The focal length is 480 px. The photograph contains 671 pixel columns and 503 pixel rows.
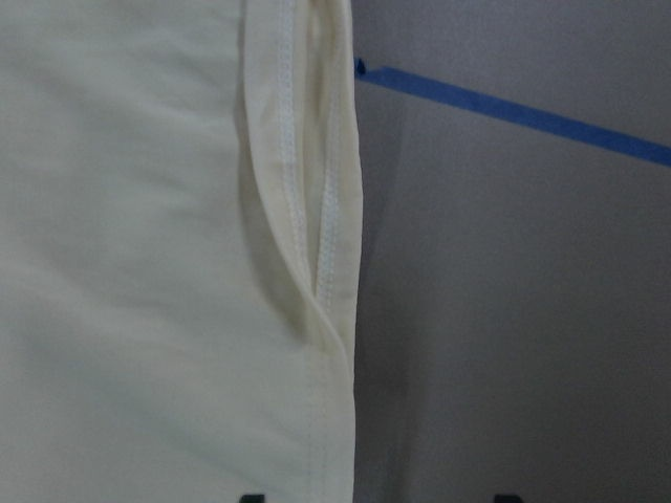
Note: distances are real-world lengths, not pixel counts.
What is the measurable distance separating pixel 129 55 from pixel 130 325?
0.112 meters

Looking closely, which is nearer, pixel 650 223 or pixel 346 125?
pixel 346 125

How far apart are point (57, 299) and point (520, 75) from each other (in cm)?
22.5

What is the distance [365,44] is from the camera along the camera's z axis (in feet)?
0.722

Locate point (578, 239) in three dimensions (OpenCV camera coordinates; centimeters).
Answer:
(11.4, -0.5, 22.9)

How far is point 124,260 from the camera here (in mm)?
191

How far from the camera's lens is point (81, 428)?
184 millimetres

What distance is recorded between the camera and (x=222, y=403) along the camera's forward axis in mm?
190

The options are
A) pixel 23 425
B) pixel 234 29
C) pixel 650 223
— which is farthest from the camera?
pixel 650 223

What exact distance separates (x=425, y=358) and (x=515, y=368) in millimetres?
42

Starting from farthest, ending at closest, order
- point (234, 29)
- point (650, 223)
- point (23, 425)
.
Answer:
1. point (650, 223)
2. point (234, 29)
3. point (23, 425)

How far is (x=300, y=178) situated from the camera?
0.679 ft

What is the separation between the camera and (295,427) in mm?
193

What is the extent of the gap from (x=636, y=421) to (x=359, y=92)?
19.8 centimetres

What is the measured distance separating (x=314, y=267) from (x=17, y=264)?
11.5 centimetres

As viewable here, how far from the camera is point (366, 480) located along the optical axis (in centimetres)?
20.1

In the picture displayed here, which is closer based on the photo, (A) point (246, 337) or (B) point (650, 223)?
(A) point (246, 337)

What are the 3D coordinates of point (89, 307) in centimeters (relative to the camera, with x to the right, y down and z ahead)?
(-9.6, 2.2, 18.8)

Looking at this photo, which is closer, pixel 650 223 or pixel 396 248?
pixel 396 248

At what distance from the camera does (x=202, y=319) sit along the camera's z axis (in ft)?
0.635

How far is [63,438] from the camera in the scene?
183mm

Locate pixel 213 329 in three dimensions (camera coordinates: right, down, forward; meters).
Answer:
(-0.049, 0.032, 0.194)

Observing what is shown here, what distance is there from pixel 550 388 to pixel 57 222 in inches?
8.72
